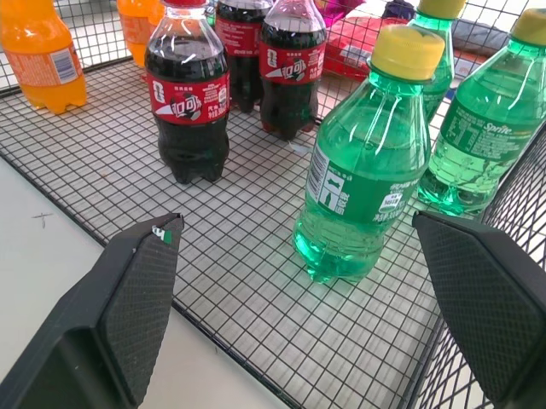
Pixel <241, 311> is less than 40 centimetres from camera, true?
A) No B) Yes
B
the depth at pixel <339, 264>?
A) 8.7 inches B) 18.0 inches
A
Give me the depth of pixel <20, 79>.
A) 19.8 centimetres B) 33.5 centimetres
B
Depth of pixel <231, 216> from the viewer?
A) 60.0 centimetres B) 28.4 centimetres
B
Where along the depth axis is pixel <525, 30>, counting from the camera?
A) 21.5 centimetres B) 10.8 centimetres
A
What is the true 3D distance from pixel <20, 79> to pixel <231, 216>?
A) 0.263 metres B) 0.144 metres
A
